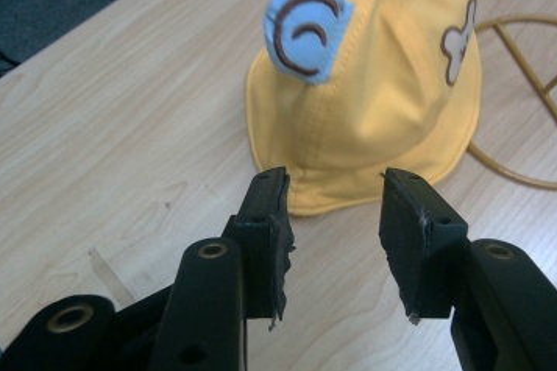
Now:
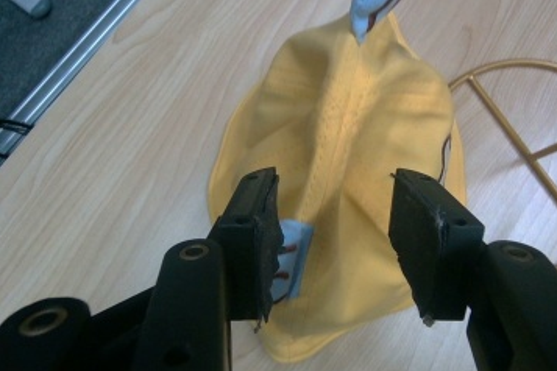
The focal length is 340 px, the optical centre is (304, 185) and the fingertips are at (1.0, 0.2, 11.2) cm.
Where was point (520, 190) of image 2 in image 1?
[530, 118]
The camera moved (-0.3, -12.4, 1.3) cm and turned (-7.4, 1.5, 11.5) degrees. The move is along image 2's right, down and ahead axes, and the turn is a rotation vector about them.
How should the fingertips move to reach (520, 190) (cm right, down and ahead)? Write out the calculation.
Match in image 1: (530, 118)
Lens distortion: small
With the camera's turn undone = (530, 118) rotated by (7.4, -1.5, -11.5) degrees = (504, 28)
Shift in y = 28 − 190 = -162 px
Pixels from centre = 28 − 185 = -157 px
Depth = (focal length × move down − pixels from centre × move ahead) ÷ shift = (340 × (-12.4) − (-157) × 1.3) ÷ (-162) = (-4216 − (-204.1)) ÷ (-162) = -4011.9 ÷ (-162) = 24.8 cm
Right of the camera = (x − centre x) × depth ÷ focal length = (520 − 304) × 24.8 ÷ 340 = 15.8 cm
Down from the camera = (y − centre y) × depth ÷ focal length = (190 − 185) × 24.8 ÷ 340 = 0.4 cm
Offset = (right, down, depth) − fingertips = (15.8, 0.4, 24.8) − (1.0, 0.2, 11.2) = (14.8, 0.2, 13.6) cm
Between the fingers? no
